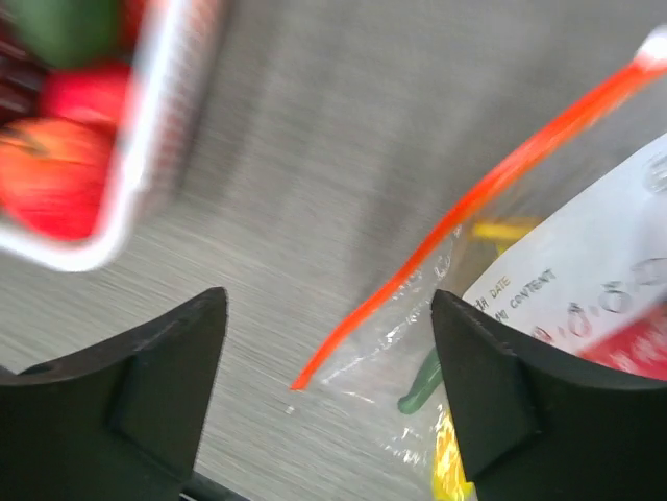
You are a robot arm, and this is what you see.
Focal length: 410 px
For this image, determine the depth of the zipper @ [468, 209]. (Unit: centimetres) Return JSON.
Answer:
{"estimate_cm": 21.3}
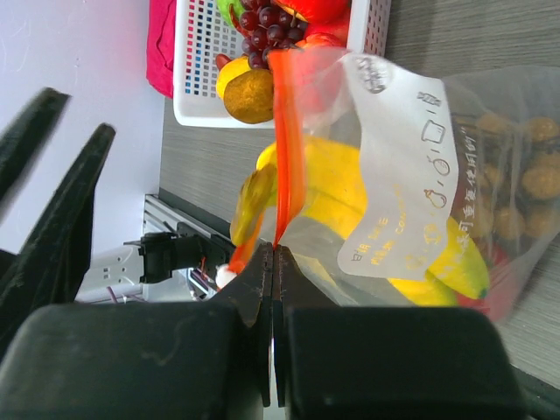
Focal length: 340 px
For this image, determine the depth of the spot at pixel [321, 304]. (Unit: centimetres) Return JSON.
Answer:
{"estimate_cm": 8.2}
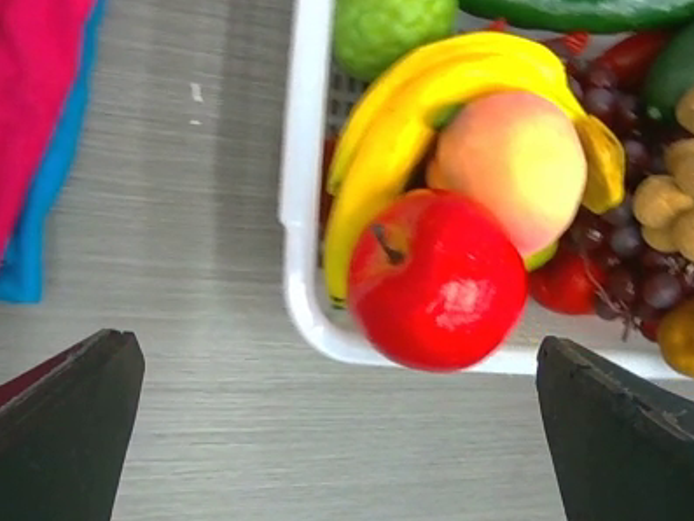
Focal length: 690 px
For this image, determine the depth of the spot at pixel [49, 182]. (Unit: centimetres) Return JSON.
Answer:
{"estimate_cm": 35.4}
